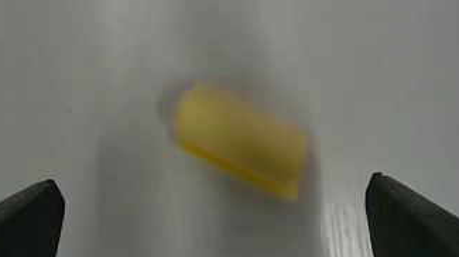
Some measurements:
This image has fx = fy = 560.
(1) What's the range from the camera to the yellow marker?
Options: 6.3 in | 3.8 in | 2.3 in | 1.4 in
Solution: 6.3 in
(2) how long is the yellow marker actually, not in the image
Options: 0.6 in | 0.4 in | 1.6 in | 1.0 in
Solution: 1.6 in
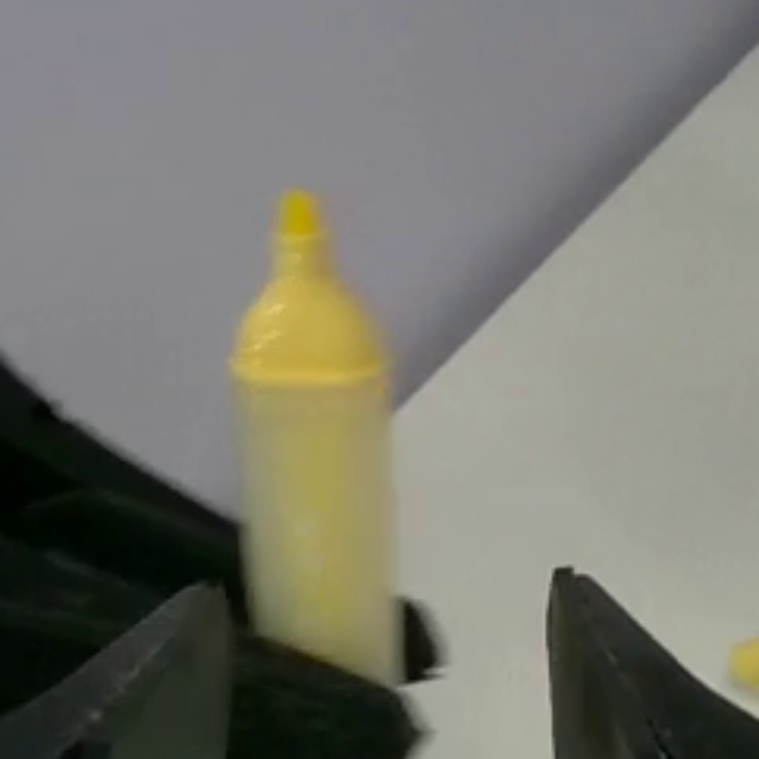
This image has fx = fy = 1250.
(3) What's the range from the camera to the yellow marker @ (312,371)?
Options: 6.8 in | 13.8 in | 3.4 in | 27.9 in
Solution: 6.8 in
